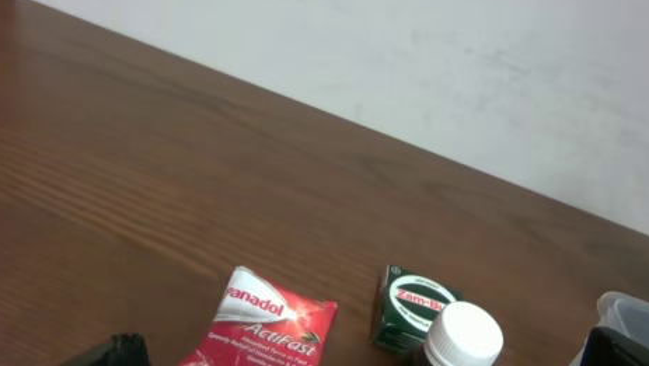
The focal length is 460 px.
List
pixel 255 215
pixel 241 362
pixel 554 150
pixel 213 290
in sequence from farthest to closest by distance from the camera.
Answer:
pixel 554 150 > pixel 255 215 > pixel 213 290 > pixel 241 362

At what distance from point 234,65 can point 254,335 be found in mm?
468

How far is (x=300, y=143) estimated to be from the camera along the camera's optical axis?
53.5cm

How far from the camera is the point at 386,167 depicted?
54.5 centimetres

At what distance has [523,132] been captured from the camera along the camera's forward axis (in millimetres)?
585

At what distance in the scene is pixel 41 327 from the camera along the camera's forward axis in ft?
0.858

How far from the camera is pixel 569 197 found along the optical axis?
609mm

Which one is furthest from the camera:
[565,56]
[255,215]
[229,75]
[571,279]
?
[229,75]

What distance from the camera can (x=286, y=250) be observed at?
0.372 m

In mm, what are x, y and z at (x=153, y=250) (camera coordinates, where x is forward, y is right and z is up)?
(333, -122, -48)

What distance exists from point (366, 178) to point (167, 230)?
9.08 inches

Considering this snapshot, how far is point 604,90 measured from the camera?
21.22 inches

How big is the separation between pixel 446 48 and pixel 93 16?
19.15 inches

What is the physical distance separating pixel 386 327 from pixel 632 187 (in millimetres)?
475

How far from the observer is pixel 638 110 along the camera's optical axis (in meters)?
0.540

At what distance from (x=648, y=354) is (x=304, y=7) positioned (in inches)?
22.57

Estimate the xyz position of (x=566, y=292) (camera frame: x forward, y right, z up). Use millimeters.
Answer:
(433, 241, -109)

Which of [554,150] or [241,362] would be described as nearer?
[241,362]

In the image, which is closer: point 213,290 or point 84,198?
point 213,290

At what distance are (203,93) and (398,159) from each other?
25.5cm

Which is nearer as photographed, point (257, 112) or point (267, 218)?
point (267, 218)

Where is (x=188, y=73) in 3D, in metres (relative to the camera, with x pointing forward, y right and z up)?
(0.610, -0.176, 0.143)

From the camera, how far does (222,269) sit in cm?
33.5
